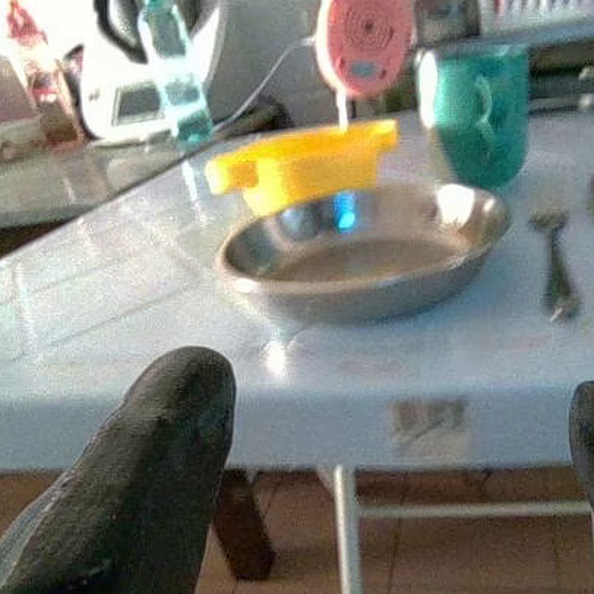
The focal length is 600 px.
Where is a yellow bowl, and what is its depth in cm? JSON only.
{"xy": [278, 171], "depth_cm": 40.4}
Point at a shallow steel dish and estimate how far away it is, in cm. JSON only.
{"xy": [343, 256], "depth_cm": 37.1}
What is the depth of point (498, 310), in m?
0.29
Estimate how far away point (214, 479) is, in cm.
9.4
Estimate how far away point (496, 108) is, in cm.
41.8
